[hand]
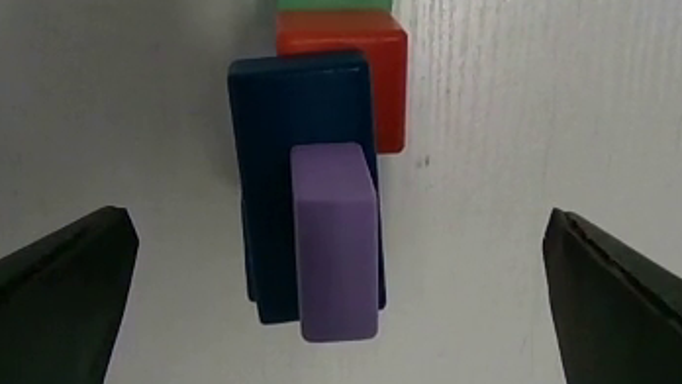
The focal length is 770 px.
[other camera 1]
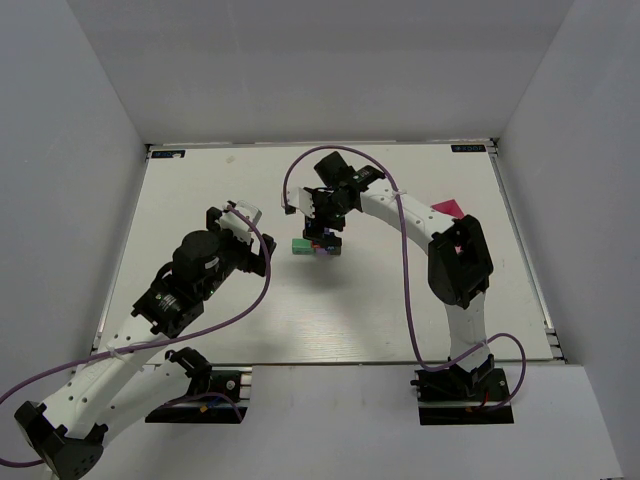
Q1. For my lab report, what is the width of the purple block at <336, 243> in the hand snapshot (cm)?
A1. 1.4 cm

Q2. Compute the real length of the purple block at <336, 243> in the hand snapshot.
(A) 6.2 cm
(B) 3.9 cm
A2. (B)

